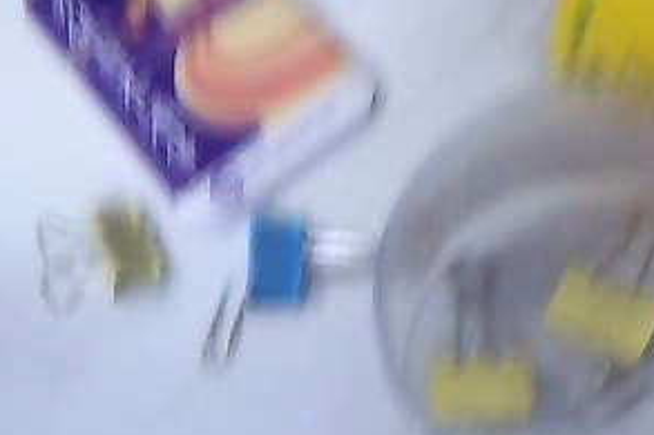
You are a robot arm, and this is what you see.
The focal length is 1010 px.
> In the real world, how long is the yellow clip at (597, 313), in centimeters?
around 2.6cm
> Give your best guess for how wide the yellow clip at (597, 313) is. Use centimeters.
around 1.8cm
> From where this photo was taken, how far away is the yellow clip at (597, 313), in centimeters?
around 25.1cm
